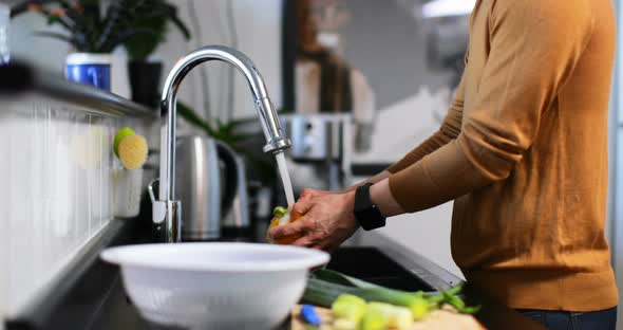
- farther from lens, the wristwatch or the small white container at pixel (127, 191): the small white container
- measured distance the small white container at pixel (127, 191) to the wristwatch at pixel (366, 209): 0.45 metres
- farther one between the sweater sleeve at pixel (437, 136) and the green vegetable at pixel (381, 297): the sweater sleeve
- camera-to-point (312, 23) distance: 3.07 metres
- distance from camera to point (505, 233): 1.54 metres
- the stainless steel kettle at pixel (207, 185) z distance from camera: 2.25 metres
